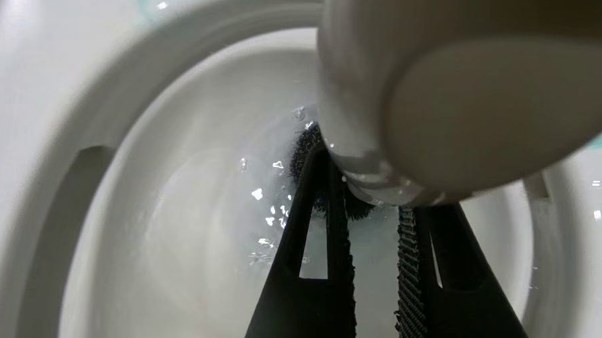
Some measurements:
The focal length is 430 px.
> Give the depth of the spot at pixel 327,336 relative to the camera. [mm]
75 millimeters
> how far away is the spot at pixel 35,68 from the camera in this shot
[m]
0.218 meters
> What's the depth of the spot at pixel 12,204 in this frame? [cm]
22.1 centimeters
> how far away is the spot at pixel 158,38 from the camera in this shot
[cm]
22.1 centimeters
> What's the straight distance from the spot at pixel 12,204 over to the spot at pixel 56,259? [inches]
2.2 inches
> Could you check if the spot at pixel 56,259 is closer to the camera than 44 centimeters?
Yes
